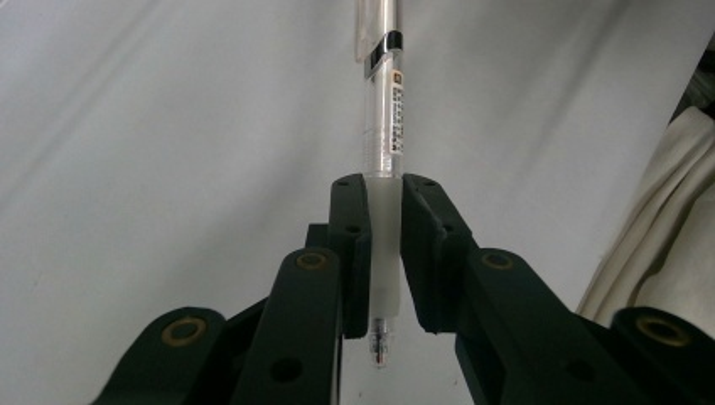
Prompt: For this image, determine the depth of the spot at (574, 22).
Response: Estimated at 18.0 cm.

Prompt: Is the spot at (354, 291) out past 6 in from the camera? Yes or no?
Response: No.

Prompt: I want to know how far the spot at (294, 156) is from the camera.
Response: 14.3 cm or so.

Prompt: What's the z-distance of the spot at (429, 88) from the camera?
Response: Maybe 15.9 cm.

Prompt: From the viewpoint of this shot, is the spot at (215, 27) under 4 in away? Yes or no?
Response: No.

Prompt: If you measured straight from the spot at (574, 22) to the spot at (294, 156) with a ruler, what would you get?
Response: I'd say 15.5 cm.

